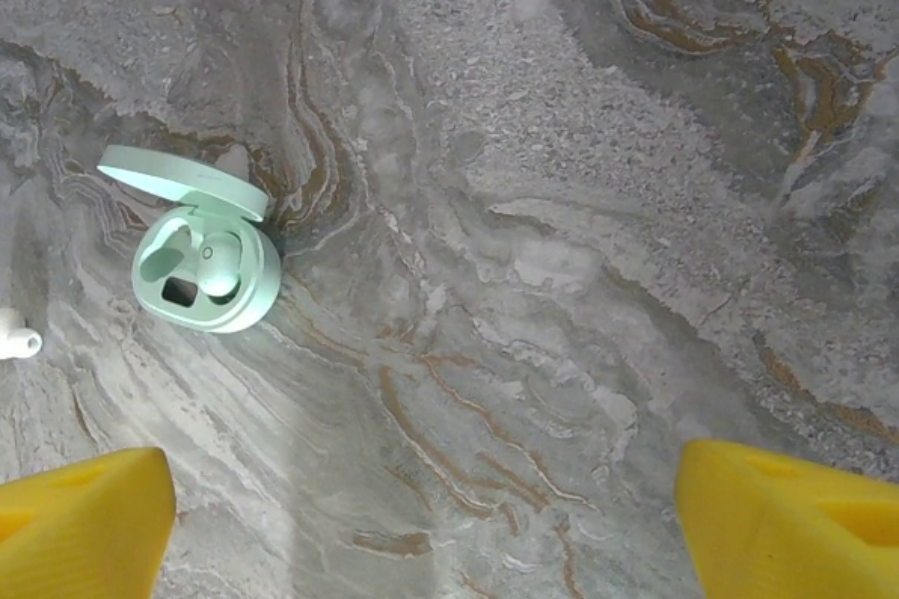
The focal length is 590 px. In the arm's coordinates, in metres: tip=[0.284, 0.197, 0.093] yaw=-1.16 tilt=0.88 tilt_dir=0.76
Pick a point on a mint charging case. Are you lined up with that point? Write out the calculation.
Mint charging case: at (207, 257)
Going straight down, the gripper lands at: (531, 471)
Offset right in the image ≈ -0.094 m
Offset up in the image ≈ 0.067 m
Image right, in the arm's axes = (cos(yaw), sin(yaw)) = (cos(-1.16), sin(-1.16)) = (0.399, -0.917)
Image up, in the arm's axes = (-sin(yaw), cos(yaw)) = (0.917, 0.399)
Move = offset right × image right + offset up × image up = -0.094 × (0.399, -0.917) + 0.067 × (0.917, 0.399) = (0.024, 0.113) m
Goal = tip + move = (0.284, 0.197) + (0.024, 0.113) = (0.308, 0.310) m
Distance to move = √(0.024² + 0.113²) = 0.116 m
Lined up (within 0.02 m)? 0.116 ≥ 0.02, so no
